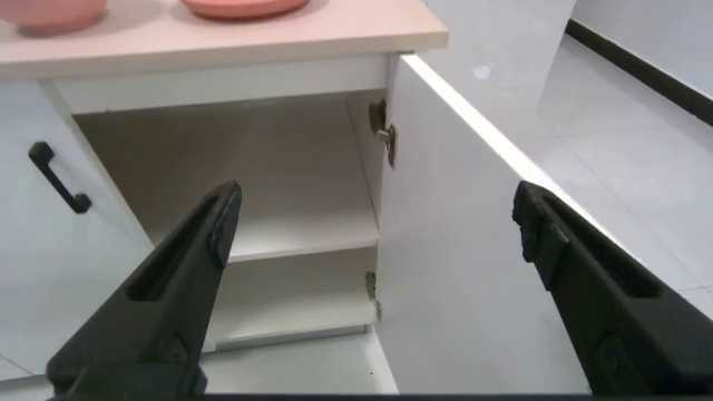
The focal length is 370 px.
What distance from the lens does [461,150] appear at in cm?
30.2

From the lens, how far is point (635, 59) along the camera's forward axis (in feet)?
5.407

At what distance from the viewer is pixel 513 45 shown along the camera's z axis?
1102 millimetres

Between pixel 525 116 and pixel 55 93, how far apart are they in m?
1.354

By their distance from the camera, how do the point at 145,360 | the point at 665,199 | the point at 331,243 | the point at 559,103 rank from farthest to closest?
the point at 559,103
the point at 665,199
the point at 331,243
the point at 145,360

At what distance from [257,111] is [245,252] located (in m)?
0.422

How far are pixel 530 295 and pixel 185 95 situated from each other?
37.5 centimetres

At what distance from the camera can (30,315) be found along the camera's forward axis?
0.627 m

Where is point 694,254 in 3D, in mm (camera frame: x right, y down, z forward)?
(1021, 164, 1087)

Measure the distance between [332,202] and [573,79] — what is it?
1.570 metres

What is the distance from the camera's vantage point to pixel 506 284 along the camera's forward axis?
27.6 centimetres

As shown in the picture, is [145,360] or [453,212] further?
[453,212]

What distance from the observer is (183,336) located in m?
0.079

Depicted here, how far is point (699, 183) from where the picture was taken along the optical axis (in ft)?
4.150

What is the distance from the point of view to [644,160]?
4.400 feet

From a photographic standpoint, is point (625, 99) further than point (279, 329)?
Yes

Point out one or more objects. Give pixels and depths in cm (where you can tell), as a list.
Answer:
- open cupboard (256, 191): 71.9 cm
- plate (246, 8)

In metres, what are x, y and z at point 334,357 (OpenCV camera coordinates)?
(-0.049, 0.382, 0.884)
